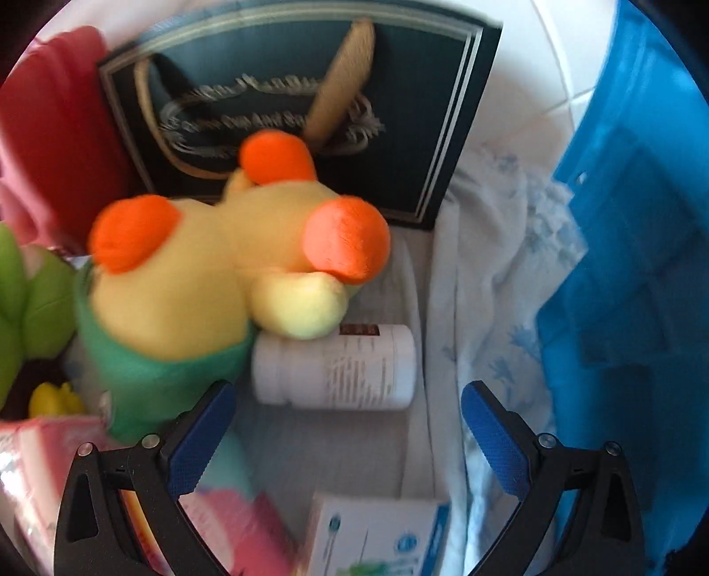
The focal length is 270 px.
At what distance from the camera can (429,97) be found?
0.120m

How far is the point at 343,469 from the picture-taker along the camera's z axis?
12.0cm

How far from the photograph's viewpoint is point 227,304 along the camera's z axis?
96mm

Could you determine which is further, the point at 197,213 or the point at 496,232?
the point at 496,232

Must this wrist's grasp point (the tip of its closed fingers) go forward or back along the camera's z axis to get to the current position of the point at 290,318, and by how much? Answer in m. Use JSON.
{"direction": "back", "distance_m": 0.034}

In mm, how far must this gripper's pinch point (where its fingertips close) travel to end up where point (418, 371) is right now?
40

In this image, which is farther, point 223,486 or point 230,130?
point 230,130

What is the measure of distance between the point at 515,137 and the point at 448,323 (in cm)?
33.0

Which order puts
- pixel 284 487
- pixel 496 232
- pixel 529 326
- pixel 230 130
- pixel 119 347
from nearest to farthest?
pixel 119 347, pixel 284 487, pixel 230 130, pixel 529 326, pixel 496 232

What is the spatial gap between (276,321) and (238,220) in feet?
0.147

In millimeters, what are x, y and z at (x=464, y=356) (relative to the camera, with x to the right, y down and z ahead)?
(68, 31, 147)

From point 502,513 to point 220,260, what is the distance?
7.70 inches

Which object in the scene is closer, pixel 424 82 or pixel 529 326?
pixel 424 82

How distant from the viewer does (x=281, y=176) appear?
11.9 centimetres

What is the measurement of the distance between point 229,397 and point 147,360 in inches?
1.50

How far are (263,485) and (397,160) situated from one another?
207 mm

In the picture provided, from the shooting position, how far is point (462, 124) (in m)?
0.133

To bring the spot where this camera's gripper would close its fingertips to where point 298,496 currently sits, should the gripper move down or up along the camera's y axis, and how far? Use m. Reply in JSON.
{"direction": "down", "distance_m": 0.061}

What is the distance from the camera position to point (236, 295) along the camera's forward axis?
0.099 metres

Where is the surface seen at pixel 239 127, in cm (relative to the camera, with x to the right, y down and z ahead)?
(-6.9, -11.1, 13.6)

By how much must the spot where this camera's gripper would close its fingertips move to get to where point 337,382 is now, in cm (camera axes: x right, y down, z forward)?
(-0.6, -0.1, -1.2)

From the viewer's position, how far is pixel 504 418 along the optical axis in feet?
0.249

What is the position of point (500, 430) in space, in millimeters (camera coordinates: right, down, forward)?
(50, 42, 73)

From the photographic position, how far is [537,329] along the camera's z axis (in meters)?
0.174

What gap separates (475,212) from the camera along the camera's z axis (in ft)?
0.697

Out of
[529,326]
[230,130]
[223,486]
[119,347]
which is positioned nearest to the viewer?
[119,347]
